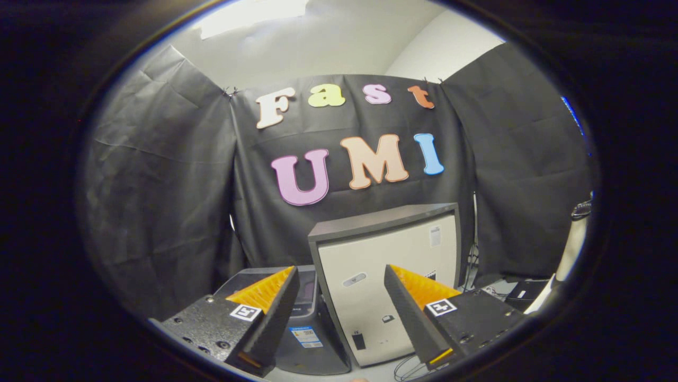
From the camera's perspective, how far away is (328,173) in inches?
33.00

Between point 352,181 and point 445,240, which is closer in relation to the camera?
point 445,240

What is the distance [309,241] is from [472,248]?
42.53 inches

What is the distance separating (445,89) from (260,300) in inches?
62.81

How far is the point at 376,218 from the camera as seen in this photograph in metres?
0.425

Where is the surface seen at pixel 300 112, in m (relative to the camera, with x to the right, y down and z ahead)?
(-0.252, -0.570, 0.872)

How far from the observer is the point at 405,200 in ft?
2.786

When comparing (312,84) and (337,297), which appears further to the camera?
(312,84)

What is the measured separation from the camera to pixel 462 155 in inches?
34.27

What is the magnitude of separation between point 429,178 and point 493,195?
0.443 metres

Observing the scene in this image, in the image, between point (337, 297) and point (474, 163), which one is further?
point (474, 163)

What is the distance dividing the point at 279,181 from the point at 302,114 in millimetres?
457

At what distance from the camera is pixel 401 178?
850mm

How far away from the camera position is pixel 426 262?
340mm

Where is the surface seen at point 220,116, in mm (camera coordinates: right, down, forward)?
(-757, -573, 746)

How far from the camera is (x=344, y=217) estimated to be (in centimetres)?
83.9

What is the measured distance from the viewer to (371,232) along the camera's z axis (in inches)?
13.41

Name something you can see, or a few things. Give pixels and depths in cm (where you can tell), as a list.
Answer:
- washing machine [373, 298]: 32.1 cm
- dark grey low appliance [307, 329]
